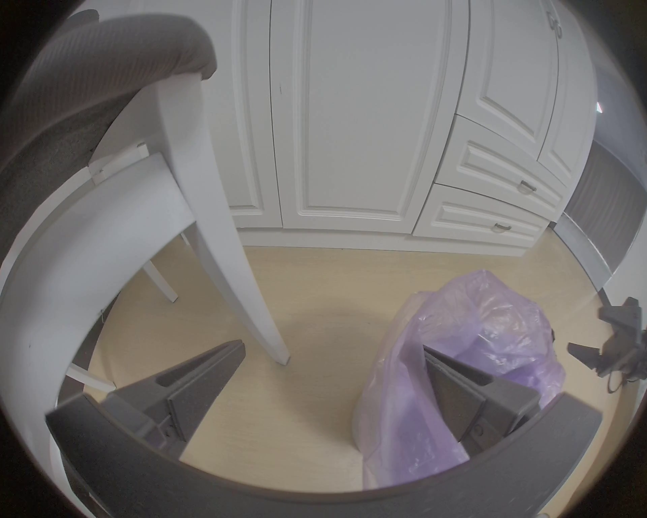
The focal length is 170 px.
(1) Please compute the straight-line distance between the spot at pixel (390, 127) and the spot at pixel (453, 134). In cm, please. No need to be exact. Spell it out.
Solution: sixteen centimetres
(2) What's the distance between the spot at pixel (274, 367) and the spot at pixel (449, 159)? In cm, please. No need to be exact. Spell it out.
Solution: sixty-three centimetres
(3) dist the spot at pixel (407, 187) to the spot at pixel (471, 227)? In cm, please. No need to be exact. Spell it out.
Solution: thirty-two centimetres
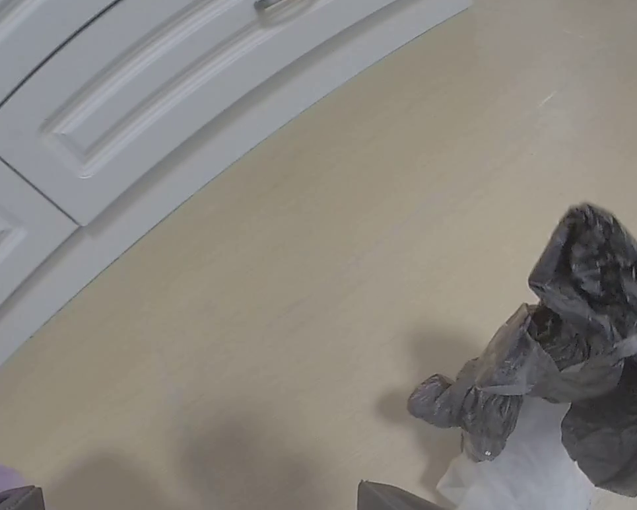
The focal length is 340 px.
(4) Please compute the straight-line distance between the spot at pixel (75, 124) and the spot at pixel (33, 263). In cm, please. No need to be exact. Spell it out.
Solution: twenty centimetres
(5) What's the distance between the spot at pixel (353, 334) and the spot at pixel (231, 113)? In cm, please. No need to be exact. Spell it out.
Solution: thirty-three centimetres
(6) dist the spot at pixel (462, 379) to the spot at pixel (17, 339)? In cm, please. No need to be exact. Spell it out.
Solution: fifty-nine centimetres
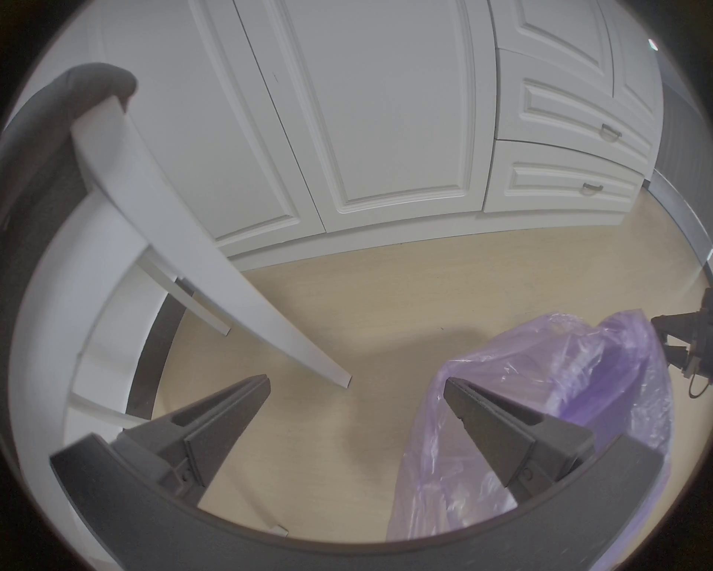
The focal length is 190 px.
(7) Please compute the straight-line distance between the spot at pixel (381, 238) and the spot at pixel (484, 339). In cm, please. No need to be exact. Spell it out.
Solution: thirty-five centimetres
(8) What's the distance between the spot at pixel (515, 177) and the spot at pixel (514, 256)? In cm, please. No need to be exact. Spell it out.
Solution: twenty centimetres
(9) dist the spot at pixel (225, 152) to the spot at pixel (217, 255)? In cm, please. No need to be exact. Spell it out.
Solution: thirty-seven centimetres
